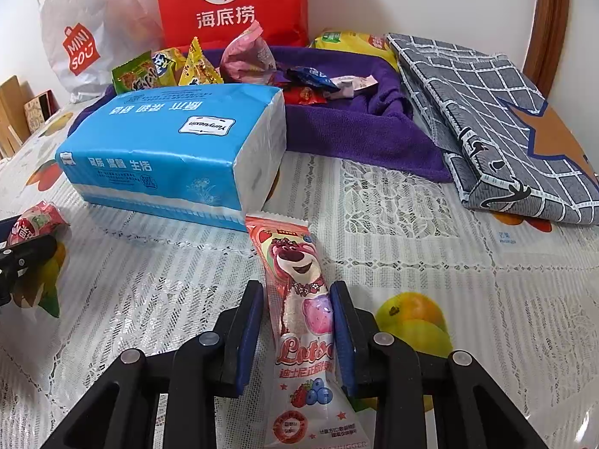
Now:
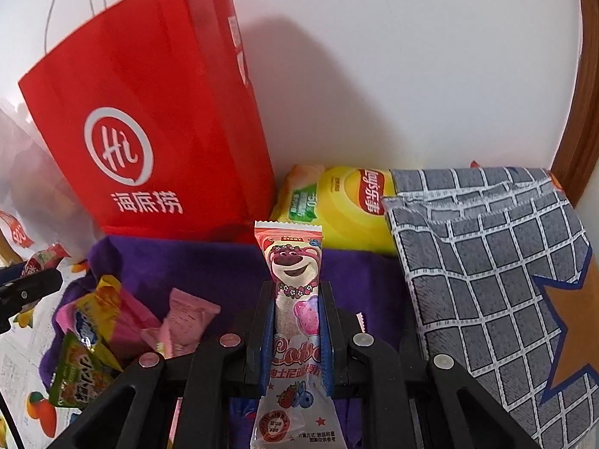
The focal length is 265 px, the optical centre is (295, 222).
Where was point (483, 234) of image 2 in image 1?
[454, 69]
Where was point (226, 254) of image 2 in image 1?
[276, 52]
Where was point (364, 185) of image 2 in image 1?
[372, 38]
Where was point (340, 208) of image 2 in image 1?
[357, 41]
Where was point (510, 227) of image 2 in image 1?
[475, 72]
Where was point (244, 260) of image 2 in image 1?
[288, 56]
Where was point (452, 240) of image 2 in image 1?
[432, 65]
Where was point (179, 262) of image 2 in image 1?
hidden
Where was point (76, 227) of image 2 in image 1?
[143, 50]
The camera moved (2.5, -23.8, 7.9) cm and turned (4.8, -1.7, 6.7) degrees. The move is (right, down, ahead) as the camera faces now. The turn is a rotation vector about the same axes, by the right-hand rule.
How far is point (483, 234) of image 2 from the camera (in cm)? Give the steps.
In image 1: (454, 69)
Lens distortion: too large to triangulate
Depth by eye ≈ 21.9 cm
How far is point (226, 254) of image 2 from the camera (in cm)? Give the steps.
In image 1: (276, 52)
Lens distortion: too large to triangulate
Depth by eye ≈ 25.4 cm
